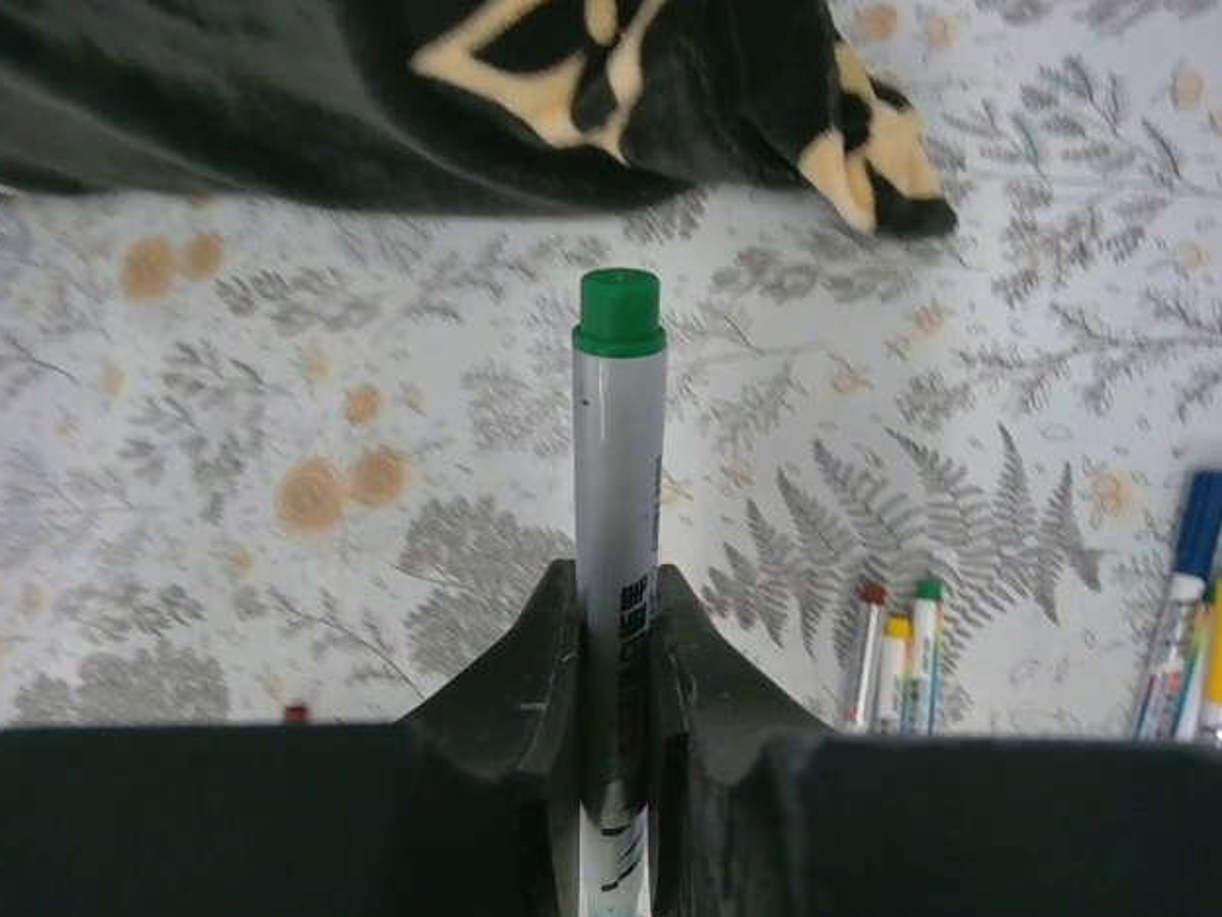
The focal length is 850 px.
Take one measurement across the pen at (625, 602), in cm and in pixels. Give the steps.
Physical size ≈ 1.0 cm
Edges: (578, 602), (653, 602)
Size in pixels = 653 − 578 = 75 px
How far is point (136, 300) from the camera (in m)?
0.480
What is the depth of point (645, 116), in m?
0.342
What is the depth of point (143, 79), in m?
0.353
